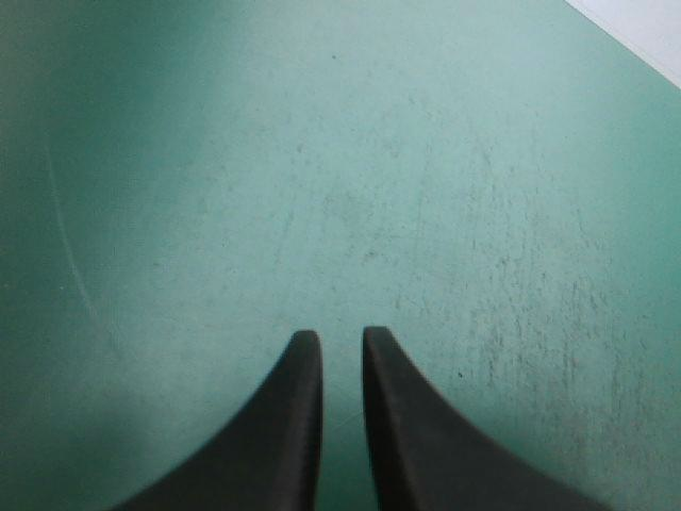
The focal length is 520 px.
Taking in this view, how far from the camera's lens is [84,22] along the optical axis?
278mm

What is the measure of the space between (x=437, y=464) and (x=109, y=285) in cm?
21.0

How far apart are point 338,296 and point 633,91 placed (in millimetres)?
441

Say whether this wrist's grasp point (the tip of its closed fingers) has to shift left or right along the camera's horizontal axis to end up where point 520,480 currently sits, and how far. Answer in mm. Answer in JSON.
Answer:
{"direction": "right", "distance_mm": 20}

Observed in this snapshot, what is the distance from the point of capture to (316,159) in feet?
1.06

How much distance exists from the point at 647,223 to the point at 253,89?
0.38m

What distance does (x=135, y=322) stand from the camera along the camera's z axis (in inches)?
9.55

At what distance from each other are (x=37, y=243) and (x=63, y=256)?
12 millimetres

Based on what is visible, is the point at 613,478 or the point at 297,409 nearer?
the point at 297,409

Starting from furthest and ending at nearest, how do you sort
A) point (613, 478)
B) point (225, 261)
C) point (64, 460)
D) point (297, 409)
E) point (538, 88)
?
point (538, 88) → point (613, 478) → point (225, 261) → point (64, 460) → point (297, 409)

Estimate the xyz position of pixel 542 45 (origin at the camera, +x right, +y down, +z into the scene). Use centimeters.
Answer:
(19.4, -17.4, 50.1)

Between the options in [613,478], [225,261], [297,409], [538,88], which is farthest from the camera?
[538,88]

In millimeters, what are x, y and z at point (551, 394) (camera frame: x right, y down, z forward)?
(144, 110, 354)

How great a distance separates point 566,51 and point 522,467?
21.06 inches

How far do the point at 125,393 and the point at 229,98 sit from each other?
0.554 ft

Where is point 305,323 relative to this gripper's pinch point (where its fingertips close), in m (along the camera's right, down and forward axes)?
(-0.018, 0.019, 0.164)

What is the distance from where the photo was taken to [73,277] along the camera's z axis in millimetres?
236

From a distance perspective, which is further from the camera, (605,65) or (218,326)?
(605,65)

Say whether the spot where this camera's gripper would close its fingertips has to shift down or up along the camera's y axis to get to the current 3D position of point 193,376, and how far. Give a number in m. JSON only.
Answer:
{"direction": "down", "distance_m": 0.037}

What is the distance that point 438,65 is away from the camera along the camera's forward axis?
1.365 feet

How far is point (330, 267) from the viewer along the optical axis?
0.30 metres

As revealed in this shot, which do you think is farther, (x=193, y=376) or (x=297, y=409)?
(x=193, y=376)

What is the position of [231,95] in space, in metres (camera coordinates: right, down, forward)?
(-0.061, -0.079, 0.309)

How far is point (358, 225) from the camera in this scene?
0.32 meters

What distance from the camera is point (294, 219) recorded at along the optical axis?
0.30 metres

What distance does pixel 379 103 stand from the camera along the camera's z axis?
368 mm

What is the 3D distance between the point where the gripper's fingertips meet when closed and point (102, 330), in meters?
0.16
